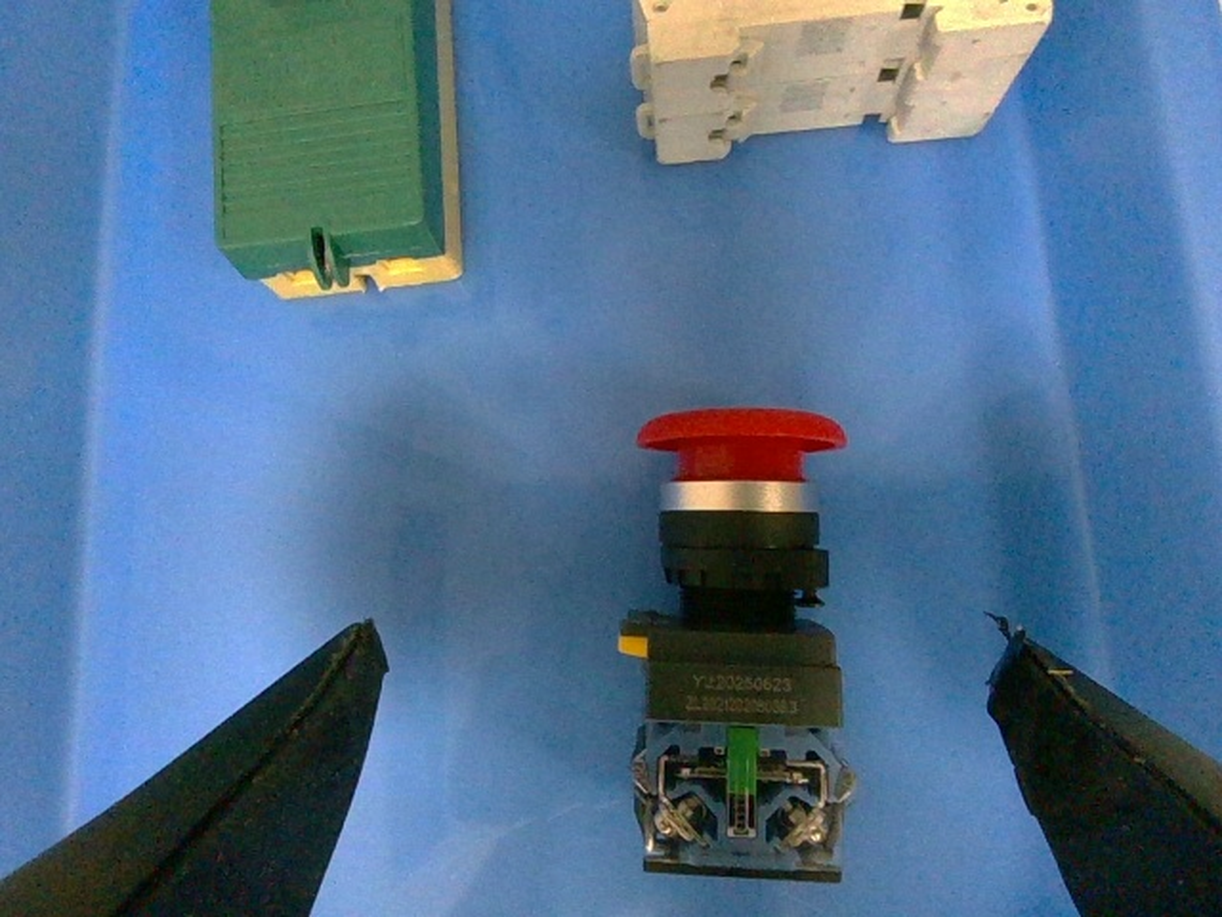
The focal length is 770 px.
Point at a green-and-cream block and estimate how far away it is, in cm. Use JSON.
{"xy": [335, 142], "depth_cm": 15.2}
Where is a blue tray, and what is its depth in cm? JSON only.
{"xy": [155, 480], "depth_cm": 17.5}
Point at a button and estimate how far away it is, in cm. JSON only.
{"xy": [734, 667], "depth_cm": 12.5}
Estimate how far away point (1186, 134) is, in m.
0.134
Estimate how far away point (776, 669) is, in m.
0.125
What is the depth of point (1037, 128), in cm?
16.5
